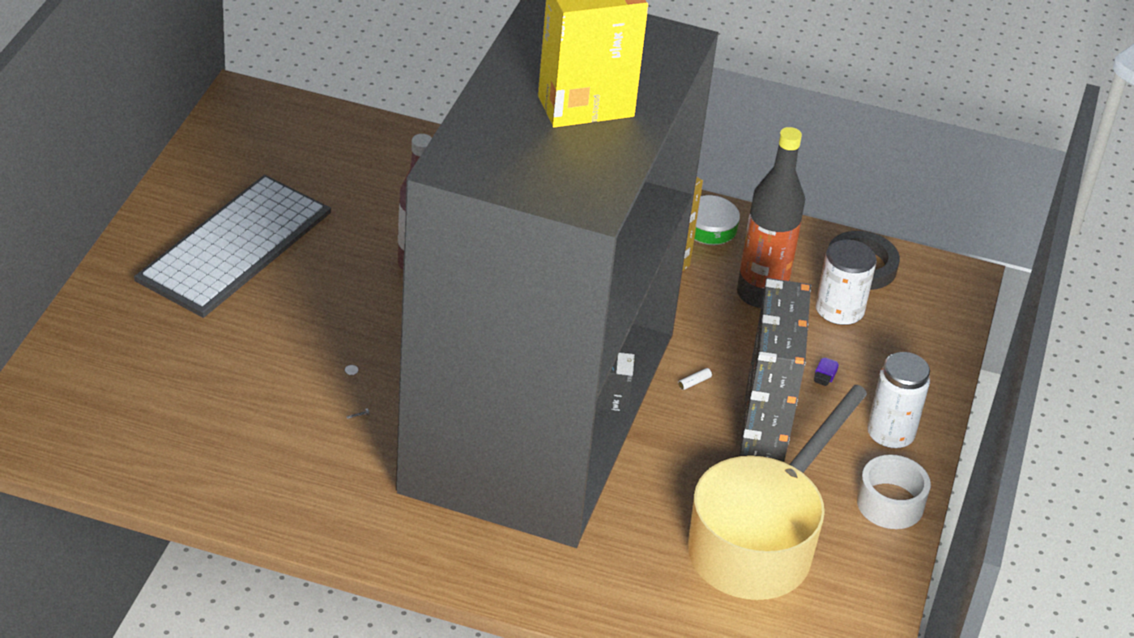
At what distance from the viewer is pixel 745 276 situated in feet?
10.663

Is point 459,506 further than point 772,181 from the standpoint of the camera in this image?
No

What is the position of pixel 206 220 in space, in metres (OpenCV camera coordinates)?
(-0.543, -0.148, 3.298)

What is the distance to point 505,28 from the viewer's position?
9.230 feet

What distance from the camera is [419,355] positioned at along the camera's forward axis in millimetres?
2755

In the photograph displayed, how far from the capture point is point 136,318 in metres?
3.149

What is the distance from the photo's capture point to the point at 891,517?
294.8 cm

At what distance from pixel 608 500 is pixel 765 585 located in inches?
10.12

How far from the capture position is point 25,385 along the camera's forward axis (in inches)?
119.43

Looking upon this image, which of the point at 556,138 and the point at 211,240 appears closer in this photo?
the point at 556,138

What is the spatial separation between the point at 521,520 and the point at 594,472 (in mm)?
146

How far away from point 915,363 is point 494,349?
2.131ft

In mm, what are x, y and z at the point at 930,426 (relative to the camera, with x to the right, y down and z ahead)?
(517, 153, 3113)

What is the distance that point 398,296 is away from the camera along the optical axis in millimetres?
3227

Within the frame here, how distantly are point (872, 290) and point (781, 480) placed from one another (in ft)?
1.664

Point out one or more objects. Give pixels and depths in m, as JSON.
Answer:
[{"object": "can", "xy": [846, 282], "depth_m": 3.196}, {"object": "box", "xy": [776, 369], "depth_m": 2.892}]

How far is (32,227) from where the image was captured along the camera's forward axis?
9.945 ft

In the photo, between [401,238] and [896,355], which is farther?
[401,238]
